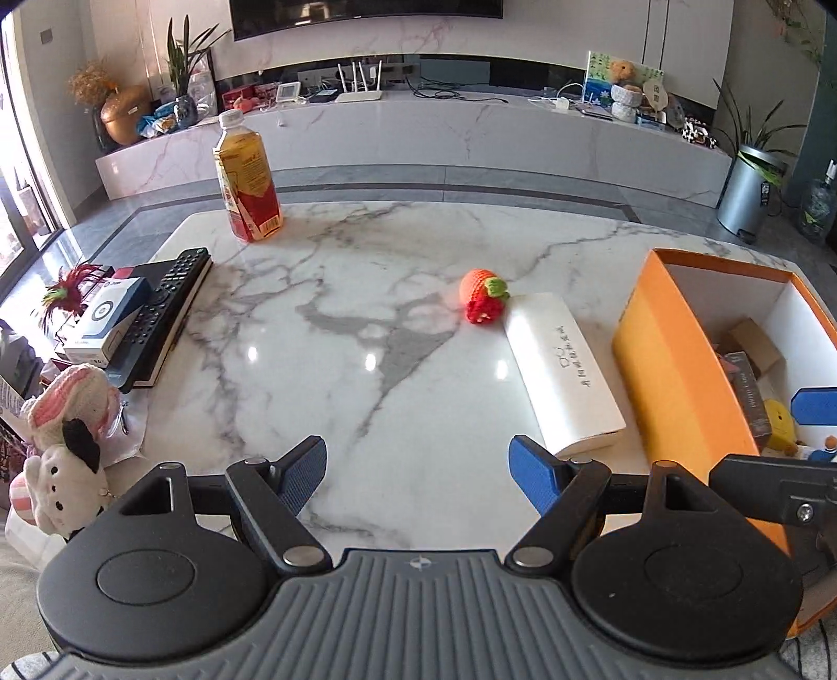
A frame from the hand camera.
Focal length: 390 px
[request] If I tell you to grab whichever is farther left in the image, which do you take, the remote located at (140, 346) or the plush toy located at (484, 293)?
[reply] The remote
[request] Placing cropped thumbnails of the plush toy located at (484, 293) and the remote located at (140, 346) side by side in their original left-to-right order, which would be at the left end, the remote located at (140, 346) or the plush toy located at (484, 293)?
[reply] The remote
